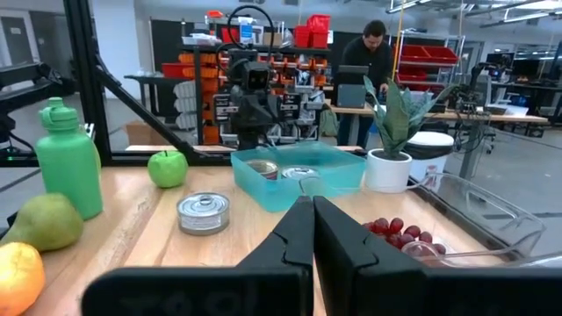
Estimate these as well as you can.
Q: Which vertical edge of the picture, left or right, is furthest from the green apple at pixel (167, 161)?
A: Right
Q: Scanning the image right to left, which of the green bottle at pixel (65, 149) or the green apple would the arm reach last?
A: The green bottle
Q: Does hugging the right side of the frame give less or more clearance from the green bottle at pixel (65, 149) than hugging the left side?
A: More
